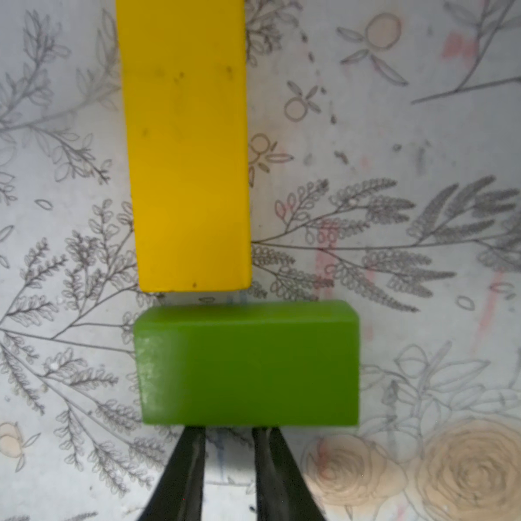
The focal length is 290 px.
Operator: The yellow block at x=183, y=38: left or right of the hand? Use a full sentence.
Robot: With respect to the fingers, the yellow block at x=183, y=38 is located on the left.
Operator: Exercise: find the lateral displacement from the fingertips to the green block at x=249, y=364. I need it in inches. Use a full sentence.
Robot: The horizontal offset in the image from the tool tip to the green block at x=249, y=364 is 0.2 inches right.
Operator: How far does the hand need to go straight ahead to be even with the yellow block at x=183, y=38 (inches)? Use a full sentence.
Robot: Looking down the gripper's axis, the fingertips are behind the yellow block at x=183, y=38 by 0.7 inches.
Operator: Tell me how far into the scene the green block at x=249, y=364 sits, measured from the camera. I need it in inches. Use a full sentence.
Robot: The camera sees the green block at x=249, y=364 at a depth of 3.0 inches.
